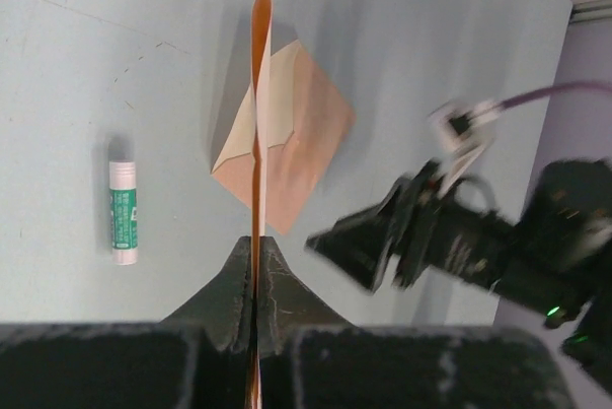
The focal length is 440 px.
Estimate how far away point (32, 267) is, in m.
0.32
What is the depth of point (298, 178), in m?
0.46
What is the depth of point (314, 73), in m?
0.45
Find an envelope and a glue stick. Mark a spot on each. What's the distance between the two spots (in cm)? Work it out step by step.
Envelope: at (311, 115), depth ≈ 46.0 cm
Glue stick: at (124, 180), depth ≈ 33.2 cm
Difference in the image plane ≈ 17.3 cm
Depth difference = 46.0 - 33.2 = 12.8 cm
Distance = √(difference in the image plane² + depth difference²) = √(17.3² + 12.8²) = 21.5 cm
